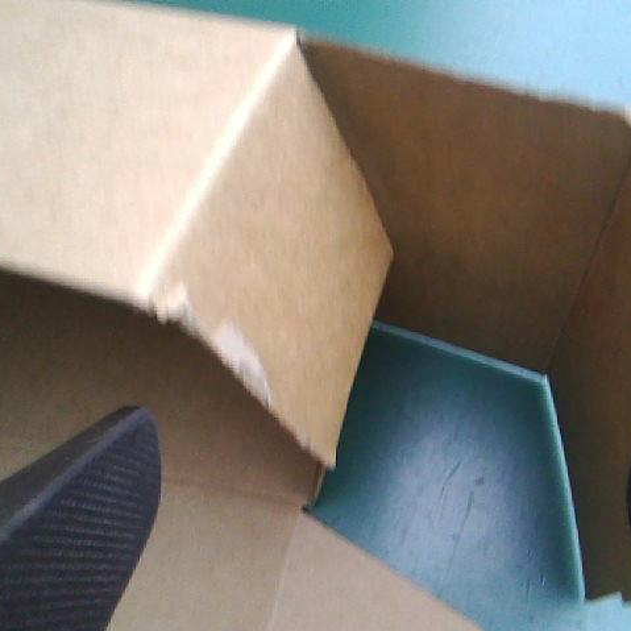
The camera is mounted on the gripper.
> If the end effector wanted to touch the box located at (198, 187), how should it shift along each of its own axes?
Left by 4.7cm, up by 4.0cm, forward by 5.3cm.
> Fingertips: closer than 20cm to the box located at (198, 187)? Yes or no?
Yes.
